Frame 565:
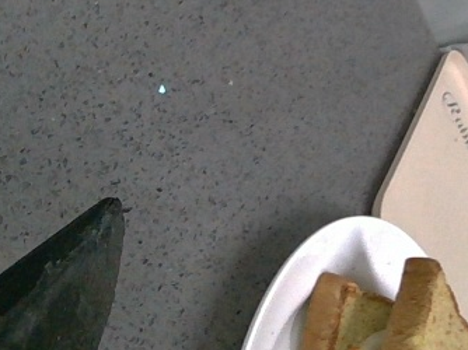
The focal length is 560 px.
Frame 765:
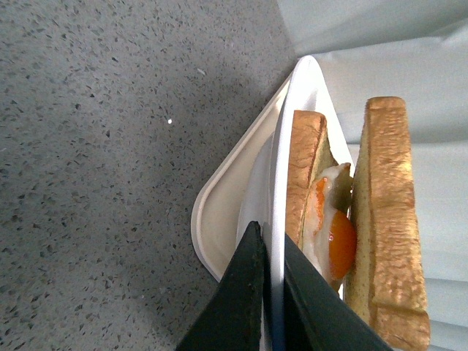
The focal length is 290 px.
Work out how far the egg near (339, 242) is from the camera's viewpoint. 0.132 m
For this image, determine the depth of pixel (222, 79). 0.224 m
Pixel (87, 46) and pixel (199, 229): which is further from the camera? pixel (199, 229)
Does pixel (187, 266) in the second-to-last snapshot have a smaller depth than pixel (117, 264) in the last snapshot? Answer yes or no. no
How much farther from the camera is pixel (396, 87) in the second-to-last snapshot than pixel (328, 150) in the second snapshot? 0.304 m
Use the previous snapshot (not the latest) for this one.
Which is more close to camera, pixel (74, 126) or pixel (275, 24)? pixel (74, 126)
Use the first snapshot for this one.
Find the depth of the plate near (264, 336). 0.250 m
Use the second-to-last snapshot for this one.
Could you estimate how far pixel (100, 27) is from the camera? 0.250 m
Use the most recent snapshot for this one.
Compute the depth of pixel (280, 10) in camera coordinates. 0.311 m
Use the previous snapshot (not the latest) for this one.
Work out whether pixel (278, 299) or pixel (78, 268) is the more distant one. pixel (278, 299)
